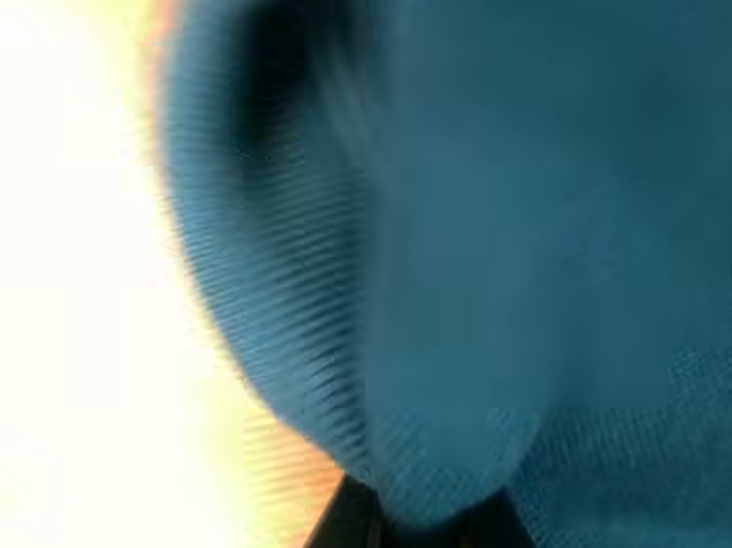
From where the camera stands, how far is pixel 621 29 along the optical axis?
100 mm

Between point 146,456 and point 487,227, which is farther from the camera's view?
point 146,456

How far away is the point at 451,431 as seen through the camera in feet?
0.277

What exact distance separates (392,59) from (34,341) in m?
0.085

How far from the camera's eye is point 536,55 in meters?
0.101

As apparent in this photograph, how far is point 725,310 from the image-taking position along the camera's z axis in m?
0.109

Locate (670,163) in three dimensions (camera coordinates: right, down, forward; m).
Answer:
(0.055, -0.020, 0.105)

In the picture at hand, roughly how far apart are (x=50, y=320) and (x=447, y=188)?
0.079 m

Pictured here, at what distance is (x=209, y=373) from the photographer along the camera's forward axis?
0.401 feet

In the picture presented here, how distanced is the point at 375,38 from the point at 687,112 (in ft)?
0.184

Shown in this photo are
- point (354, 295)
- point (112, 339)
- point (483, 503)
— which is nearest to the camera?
point (483, 503)

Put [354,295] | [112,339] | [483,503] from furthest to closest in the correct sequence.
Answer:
[112,339], [354,295], [483,503]

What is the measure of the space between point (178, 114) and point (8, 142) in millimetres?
37

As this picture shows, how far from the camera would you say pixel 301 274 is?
0.323 ft

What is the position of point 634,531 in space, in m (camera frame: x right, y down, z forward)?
(0.054, 0.052, 0.118)

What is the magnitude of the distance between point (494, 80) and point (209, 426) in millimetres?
85

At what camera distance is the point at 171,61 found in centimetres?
9.8

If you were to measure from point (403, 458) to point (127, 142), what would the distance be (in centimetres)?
7.5

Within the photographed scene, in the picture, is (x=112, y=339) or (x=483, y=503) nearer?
(x=483, y=503)

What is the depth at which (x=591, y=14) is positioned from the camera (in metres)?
0.099

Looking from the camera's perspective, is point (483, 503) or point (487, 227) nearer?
point (483, 503)

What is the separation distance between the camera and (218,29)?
0.315 feet

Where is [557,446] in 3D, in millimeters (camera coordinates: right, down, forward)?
(37, 33, 115)
